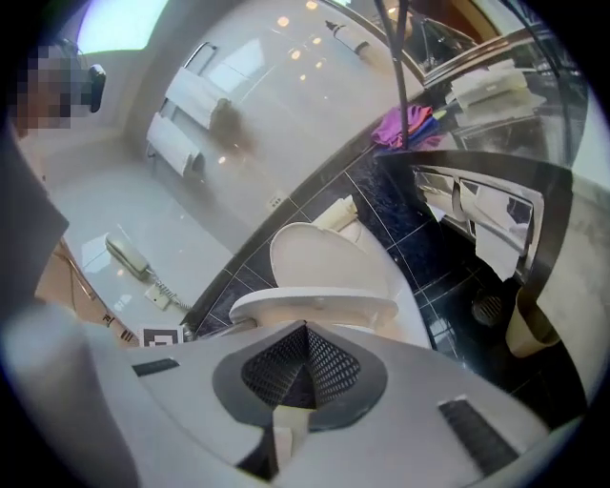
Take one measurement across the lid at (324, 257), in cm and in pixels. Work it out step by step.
True size ≈ 33.0 cm
Edge pixels: (270, 252), (374, 262)
Size in pixels = √((374 − 270)² + (262 − 252)²) = 104 px
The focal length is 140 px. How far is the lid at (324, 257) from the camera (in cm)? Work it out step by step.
Distance = focal length × true size / size in pixels = 140 × 33.0 / 104 = 44.4 cm
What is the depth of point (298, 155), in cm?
47.1
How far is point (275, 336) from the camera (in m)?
0.081
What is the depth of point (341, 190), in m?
0.520
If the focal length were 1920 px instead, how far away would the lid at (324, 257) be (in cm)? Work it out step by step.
Distance = focal length × true size / size in pixels = 1920 × 33.0 / 104 = 609.2 cm
